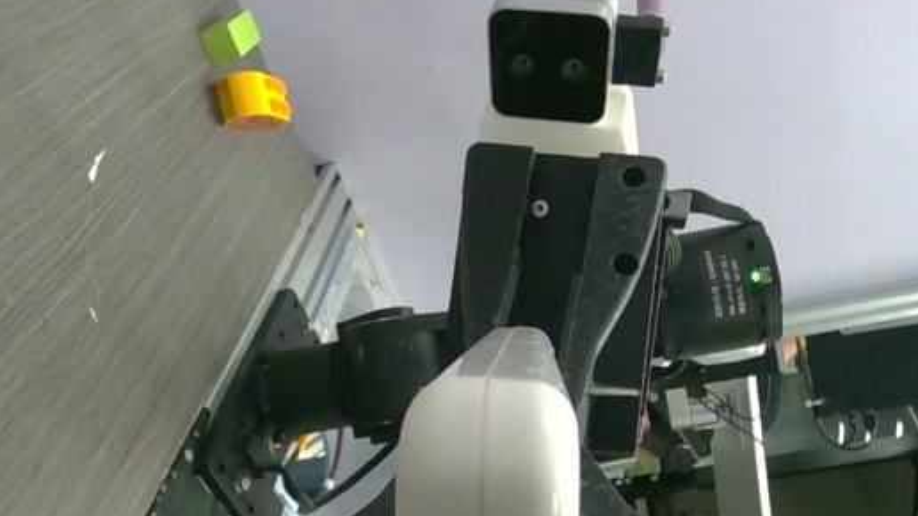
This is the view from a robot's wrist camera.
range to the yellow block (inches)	22.6
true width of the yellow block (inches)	2.0
